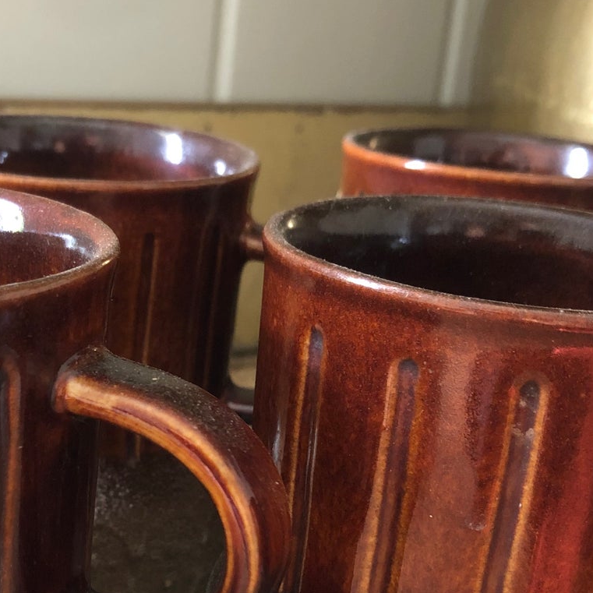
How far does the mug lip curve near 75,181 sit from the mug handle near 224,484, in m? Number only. 0.092
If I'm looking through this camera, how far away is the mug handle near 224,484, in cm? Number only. 28.4
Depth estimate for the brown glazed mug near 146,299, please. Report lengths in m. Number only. 0.371
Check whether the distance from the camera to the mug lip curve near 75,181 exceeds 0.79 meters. Nope
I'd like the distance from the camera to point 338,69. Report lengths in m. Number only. 0.597
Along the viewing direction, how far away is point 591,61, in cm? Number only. 45.9
